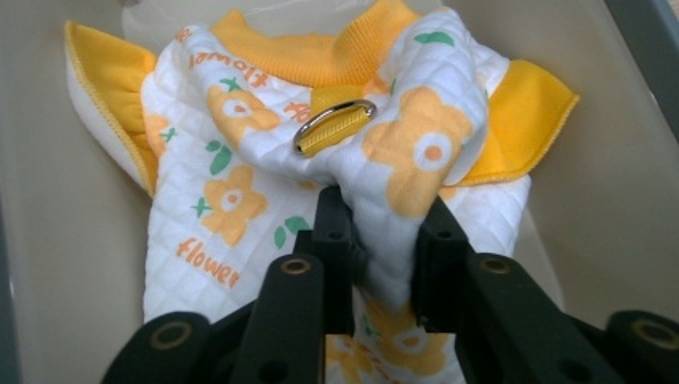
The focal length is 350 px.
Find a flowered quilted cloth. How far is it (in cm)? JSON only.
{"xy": [234, 80], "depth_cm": 11.9}
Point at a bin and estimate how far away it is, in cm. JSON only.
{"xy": [598, 252], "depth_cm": 13.7}
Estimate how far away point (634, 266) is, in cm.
12.3
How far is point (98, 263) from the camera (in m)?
0.119
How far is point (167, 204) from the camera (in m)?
0.137
